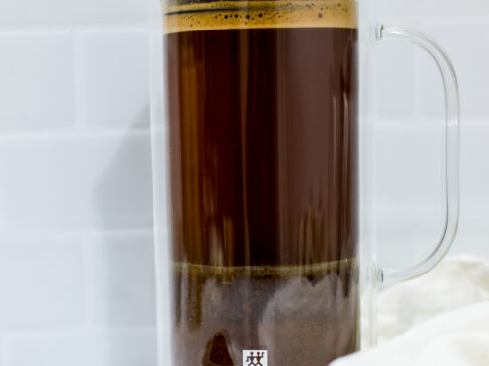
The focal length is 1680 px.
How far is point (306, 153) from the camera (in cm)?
68.0
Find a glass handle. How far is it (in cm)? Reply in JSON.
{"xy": [448, 157], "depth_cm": 73.2}
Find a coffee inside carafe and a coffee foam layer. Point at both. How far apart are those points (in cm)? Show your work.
Coffee inside carafe: at (264, 167), depth: about 67.6 cm
Coffee foam layer: at (261, 15), depth: about 66.3 cm
Difference across the image: about 5.9 cm
Depth difference = 67.6 - 66.3 = 1.3 cm
Total distance = sqrt(difference across the image^2 + depth difference^2) = sqrt(5.9^2 + 1.3^2) = 6.0 cm
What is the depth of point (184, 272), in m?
0.706
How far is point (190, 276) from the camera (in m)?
0.702
